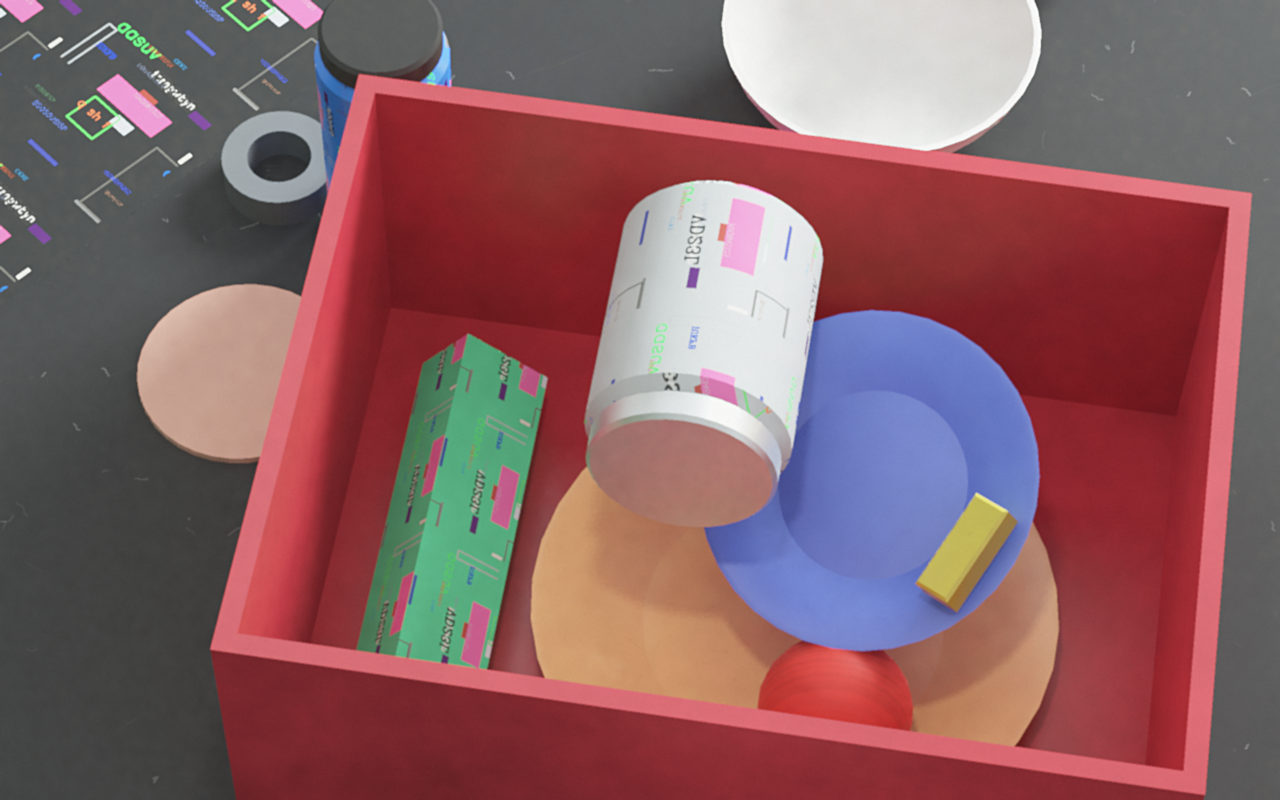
The z-distance from the camera to the bowl @ (884, 66) is 181 cm.
The distance of the block @ (966, 552) from the point at (209, 142) is about 122 cm.
By my estimate, the plate @ (882, 483) is 156 cm from the camera.
